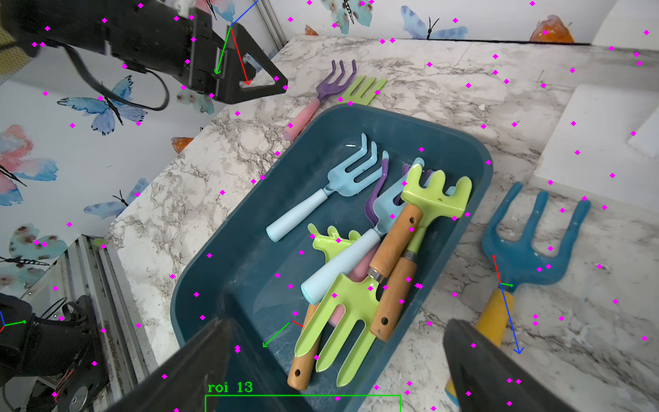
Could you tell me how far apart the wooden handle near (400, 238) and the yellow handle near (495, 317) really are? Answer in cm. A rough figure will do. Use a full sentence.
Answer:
The straight-line distance between the wooden handle near (400, 238) and the yellow handle near (495, 317) is 10cm.
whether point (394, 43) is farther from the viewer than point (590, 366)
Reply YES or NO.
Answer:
YES
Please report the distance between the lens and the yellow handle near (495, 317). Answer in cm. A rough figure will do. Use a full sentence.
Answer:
The picture puts the yellow handle near (495, 317) at a depth of 21cm.
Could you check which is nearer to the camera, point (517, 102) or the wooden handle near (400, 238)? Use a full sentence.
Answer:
In the depth comparison of point (517, 102) and the wooden handle near (400, 238), the closer one is the wooden handle near (400, 238).
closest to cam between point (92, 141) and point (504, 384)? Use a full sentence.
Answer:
Of point (92, 141) and point (504, 384), the shallower in depth is point (504, 384).
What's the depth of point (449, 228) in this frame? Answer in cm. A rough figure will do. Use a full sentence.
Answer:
From where the picture was taken, point (449, 228) is about 27cm away.
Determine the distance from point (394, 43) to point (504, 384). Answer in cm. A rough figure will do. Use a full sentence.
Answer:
Going straight from point (394, 43) to point (504, 384) covers 57cm.
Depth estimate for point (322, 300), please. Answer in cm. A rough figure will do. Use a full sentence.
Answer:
From where the picture was taken, point (322, 300) is about 23cm away.
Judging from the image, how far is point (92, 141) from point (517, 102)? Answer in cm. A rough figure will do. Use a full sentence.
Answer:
Measured in 3D, the distance from point (92, 141) to point (517, 102) is 83cm.
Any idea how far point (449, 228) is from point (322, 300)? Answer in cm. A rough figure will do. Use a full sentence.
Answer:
In the real scene, point (449, 228) and point (322, 300) are separated by 16cm, point to point.
